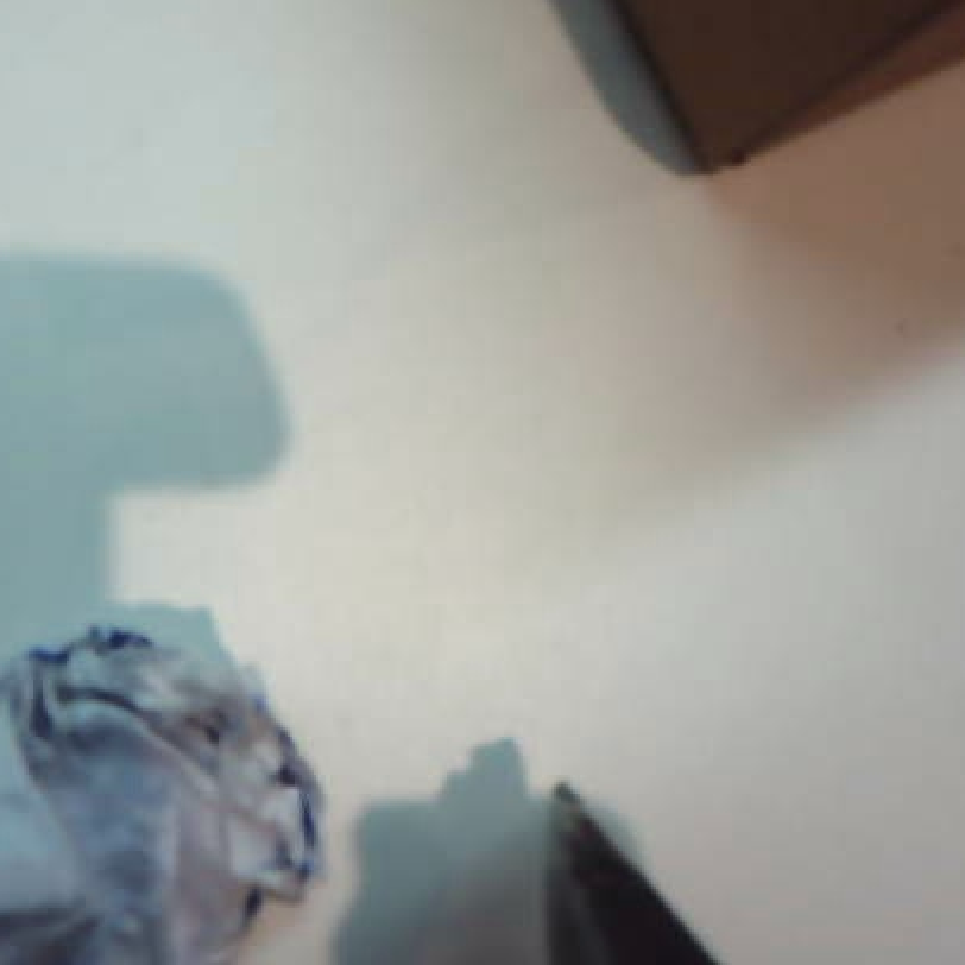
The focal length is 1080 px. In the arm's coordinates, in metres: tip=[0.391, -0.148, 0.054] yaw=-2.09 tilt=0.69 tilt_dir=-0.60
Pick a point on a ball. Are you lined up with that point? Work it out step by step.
Ball: pixel (122, 809)
Spot straight below the gripper: (228, 829)
Error right in the image ≈ -0.008 m
Error up in the image ≈ 0.002 m
Image right, in the arm's axes = (cos(yaw), sin(yaw)) = (cos(-2.09), sin(-2.09)) = (-0.496, -0.868)
Image up, in the arm's axes = (-sin(yaw), cos(yaw)) = (0.868, -0.496)
Move = error right * image right + error up * image up = -0.008 * (-0.496, -0.868) + 0.002 * (0.868, -0.496) = (0.006, 0.006) m
Target = tip + move = (0.391, -0.148) + (0.006, 0.006) = (0.397, -0.142) m
Length of the move = sqrt(0.006^2 + 0.006^2) = 0.008 m
Lined up (within 0.02 m)? 0.008 < 0.02, so yes
